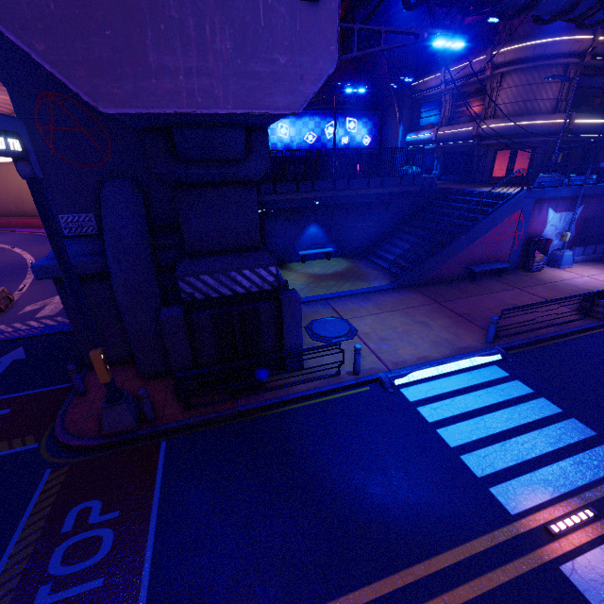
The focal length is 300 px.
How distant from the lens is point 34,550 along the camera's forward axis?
5762mm

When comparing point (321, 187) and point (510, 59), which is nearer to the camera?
point (321, 187)

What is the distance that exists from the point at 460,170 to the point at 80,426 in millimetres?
32589

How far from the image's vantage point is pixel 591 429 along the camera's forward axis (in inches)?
310

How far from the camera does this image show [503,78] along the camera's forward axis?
74.4ft

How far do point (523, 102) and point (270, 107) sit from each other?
26550 mm

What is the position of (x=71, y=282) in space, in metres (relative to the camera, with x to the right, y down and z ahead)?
(-5.04, -0.42, 6.59)

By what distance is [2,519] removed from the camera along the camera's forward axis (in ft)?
20.7

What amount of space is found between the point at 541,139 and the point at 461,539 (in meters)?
27.6

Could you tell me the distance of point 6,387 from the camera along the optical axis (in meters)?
10.2

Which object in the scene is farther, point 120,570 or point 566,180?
point 566,180

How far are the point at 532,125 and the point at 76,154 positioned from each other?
27.9m

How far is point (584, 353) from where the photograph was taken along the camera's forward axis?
429 inches

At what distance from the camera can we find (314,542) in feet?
18.9

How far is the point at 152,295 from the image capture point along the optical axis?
9.13m

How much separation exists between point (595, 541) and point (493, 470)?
5.88ft

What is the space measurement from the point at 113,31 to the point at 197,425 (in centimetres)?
833

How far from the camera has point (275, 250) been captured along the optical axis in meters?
20.3

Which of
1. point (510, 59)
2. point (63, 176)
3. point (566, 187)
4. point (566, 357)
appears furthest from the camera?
point (510, 59)

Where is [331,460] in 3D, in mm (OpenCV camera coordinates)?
(721, 3832, 7320)

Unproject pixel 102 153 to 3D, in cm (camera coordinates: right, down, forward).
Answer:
(-579, -431, 876)

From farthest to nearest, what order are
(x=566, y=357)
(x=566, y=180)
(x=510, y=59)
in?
(x=510, y=59), (x=566, y=180), (x=566, y=357)
